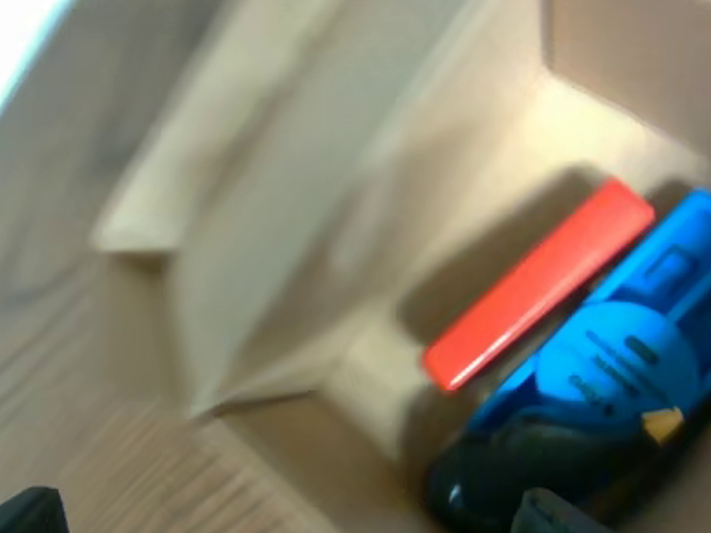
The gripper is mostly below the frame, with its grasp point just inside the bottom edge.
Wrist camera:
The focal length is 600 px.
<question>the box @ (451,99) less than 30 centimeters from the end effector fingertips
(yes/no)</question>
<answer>Yes</answer>
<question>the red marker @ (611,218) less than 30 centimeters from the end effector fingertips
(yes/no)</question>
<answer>Yes</answer>
